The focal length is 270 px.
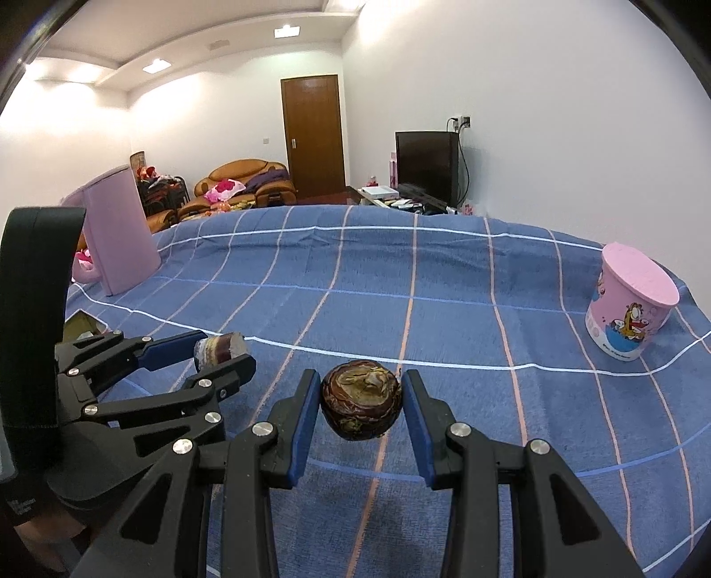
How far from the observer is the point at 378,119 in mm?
2428

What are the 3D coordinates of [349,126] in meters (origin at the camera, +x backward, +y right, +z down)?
(-3.510, -0.144, -2.731)

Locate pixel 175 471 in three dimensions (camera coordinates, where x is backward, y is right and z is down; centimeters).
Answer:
(-5.0, -4.8, 4.3)

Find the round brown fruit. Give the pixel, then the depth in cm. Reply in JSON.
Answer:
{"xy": [362, 400], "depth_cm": 10.7}

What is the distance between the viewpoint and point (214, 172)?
3.133m

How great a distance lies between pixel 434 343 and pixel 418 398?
131 millimetres

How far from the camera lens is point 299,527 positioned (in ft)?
0.350

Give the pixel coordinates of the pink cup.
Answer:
(631, 307)

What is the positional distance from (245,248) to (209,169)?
13.694ft

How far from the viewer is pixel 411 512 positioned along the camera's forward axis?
111 mm

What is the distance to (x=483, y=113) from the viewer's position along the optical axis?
3.467ft

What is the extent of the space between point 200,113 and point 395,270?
4520 millimetres

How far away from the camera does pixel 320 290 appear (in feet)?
0.981

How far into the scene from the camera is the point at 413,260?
0.990 ft

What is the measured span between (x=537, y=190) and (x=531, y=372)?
1.123 meters

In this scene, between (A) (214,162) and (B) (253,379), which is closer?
(B) (253,379)

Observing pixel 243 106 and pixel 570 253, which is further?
pixel 243 106

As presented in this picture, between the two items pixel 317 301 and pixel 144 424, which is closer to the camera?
pixel 144 424

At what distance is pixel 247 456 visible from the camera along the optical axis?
0.062m
